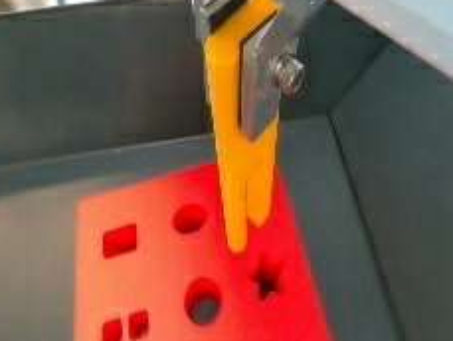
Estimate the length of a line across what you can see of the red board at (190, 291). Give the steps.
Physical size ≈ 23.5 cm
Endpoints: (76, 291), (315, 291)
Apparent size = 315 − 76 = 239 px
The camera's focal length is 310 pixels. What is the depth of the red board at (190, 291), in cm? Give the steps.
Depth = focal length × physical size / apparent size = 310 × 23.5 / 239 = 30.5 cm
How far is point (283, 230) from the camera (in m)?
0.330
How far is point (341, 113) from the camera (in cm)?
44.6
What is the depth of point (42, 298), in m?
0.347
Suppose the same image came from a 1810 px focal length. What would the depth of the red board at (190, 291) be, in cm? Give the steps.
Depth = focal length × physical size / apparent size = 1810 × 23.5 / 239 = 178.0 cm
